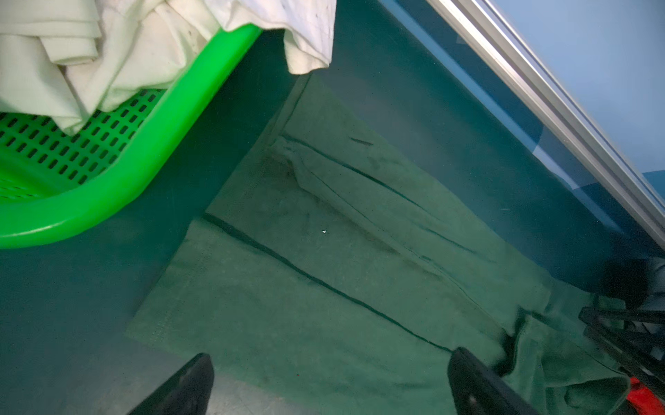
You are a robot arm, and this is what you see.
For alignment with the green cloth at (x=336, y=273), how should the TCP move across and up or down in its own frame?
right by 11 mm and down by 67 mm

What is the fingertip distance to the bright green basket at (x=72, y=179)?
210 mm

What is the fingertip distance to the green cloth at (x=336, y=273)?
143 mm

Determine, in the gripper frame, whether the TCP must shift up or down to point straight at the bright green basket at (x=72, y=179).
up

